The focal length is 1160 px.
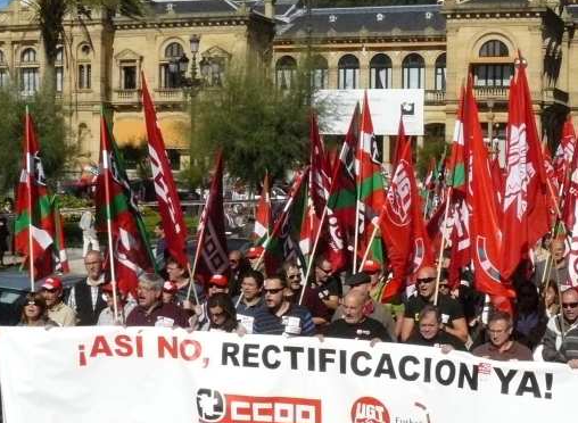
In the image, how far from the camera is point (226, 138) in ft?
122

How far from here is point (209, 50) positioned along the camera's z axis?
73.0 m

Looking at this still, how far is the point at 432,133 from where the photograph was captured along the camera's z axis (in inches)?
3042

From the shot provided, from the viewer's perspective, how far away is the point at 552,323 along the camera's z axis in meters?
10.6

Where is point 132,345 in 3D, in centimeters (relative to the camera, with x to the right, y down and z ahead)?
(-117, 100, 873)

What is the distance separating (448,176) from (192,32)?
2383 inches

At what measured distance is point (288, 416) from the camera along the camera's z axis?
327 inches

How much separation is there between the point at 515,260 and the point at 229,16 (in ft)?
214

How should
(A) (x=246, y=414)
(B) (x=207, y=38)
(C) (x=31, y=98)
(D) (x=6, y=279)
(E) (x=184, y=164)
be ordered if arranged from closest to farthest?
(A) (x=246, y=414), (D) (x=6, y=279), (C) (x=31, y=98), (E) (x=184, y=164), (B) (x=207, y=38)

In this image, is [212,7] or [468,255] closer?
[468,255]

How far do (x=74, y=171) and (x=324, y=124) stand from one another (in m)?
9.17

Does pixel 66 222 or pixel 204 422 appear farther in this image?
pixel 66 222

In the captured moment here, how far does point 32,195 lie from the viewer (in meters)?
11.8

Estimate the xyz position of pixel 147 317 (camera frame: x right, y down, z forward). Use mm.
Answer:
(-1169, 879, 9621)

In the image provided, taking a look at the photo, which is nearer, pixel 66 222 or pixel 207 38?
pixel 66 222

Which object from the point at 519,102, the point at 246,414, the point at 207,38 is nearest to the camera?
the point at 246,414

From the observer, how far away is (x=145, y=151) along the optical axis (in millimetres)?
63589

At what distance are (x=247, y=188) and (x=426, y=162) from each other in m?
16.1

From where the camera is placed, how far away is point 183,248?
11229mm

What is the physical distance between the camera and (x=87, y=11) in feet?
108

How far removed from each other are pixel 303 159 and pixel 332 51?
1709 inches

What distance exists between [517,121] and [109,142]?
12.2 ft

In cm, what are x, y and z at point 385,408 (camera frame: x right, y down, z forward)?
(67, 137, 802)
